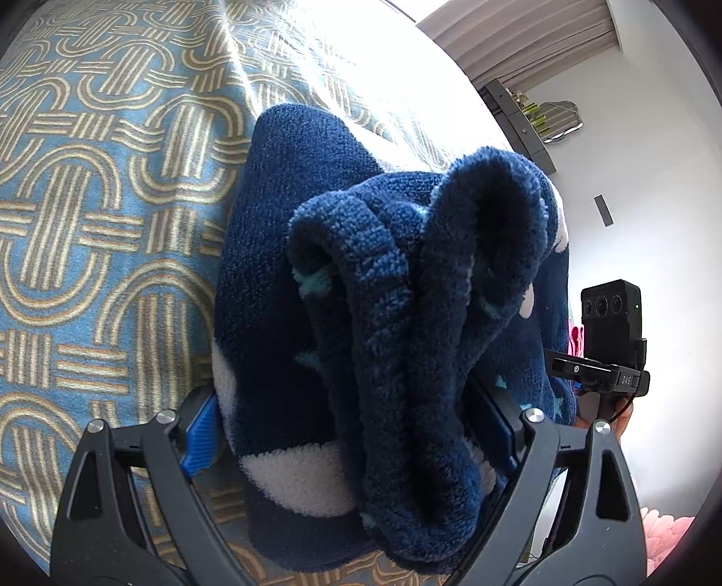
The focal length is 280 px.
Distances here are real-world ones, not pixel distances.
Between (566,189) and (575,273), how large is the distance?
2.396 ft

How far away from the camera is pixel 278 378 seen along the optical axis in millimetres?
85

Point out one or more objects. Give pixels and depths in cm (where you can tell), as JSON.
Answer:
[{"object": "bed", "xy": [90, 203]}, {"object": "dark shelf", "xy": [518, 121], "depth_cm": 175.0}, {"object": "pants", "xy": [406, 288]}]

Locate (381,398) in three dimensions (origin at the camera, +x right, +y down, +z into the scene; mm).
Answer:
(7, 27, 65)

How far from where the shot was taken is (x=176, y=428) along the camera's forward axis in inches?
2.49

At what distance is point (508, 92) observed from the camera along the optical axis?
1.769 metres

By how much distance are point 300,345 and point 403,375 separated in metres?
0.035

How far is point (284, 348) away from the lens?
86 mm

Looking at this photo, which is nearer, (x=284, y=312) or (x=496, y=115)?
(x=284, y=312)

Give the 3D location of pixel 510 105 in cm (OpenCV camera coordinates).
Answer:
(142.9, -164.5, 178.7)

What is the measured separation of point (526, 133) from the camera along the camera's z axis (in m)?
1.717

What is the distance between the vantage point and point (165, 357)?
8.9 centimetres

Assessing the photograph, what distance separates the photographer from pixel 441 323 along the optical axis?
0.063 metres

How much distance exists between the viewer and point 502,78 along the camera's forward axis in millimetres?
1747

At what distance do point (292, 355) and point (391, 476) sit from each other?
0.048 m

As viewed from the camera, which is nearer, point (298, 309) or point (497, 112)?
point (298, 309)

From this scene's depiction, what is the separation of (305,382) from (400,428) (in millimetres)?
34
